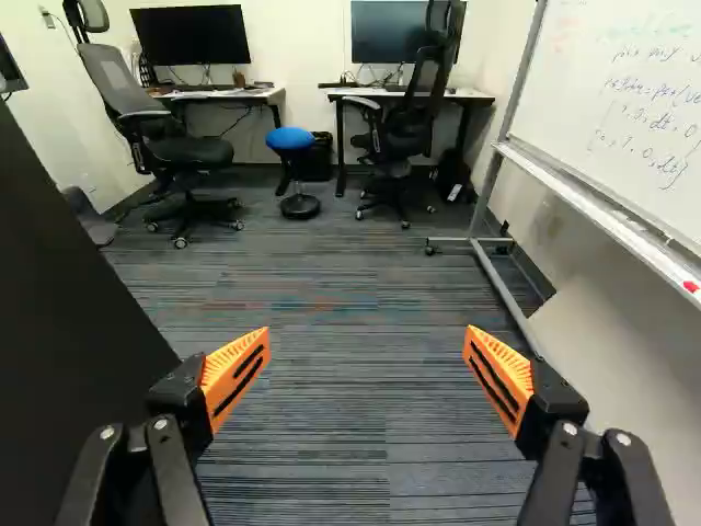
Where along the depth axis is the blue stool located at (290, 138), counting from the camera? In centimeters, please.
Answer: 164.7 cm from the camera.
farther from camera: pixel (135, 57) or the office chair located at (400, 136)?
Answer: It would be pixel (135, 57).
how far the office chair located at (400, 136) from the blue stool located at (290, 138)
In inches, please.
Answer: 27.6 in
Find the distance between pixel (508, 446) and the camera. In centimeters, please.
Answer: Approximately 86.8 cm.
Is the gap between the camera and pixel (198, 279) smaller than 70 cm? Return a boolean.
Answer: false
